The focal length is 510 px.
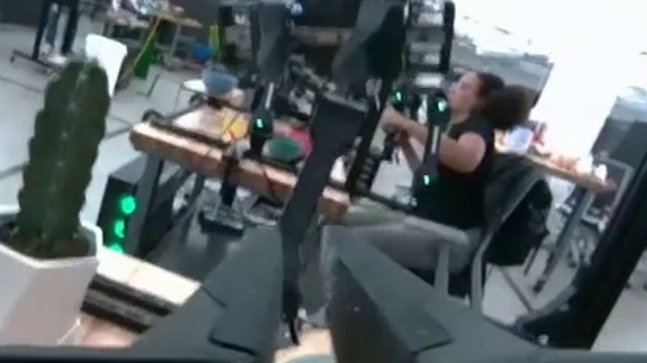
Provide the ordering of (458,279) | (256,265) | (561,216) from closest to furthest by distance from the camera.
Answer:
(256,265), (458,279), (561,216)

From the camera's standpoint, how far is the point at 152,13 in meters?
5.028

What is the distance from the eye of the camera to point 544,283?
153.65 inches

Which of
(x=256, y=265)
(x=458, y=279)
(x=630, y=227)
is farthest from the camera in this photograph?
(x=458, y=279)

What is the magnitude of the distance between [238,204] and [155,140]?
1419mm

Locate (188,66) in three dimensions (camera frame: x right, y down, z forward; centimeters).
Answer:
(-142.8, -121.6, 518.8)

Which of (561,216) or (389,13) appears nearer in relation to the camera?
(389,13)

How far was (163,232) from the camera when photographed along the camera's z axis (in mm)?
2514

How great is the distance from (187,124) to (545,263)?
10.514 feet

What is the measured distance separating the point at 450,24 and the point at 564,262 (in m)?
4.222

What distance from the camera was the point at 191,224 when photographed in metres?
2.867

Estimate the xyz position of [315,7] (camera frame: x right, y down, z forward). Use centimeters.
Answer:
(-0.7, -13.7, 39.3)

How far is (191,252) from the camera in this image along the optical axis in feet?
8.613

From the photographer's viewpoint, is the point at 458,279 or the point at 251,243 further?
the point at 458,279

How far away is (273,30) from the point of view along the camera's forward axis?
0.374 meters

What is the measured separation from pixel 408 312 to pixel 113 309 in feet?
2.299

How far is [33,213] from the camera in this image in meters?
0.512

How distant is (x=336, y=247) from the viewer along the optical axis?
0.096m

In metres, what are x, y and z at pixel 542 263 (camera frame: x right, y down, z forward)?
(1.679, 0.633, 4.191)

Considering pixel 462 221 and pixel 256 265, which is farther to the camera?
pixel 462 221

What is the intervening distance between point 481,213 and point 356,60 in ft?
6.481

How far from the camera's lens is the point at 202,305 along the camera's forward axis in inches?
2.66

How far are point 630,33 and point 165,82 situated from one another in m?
4.316
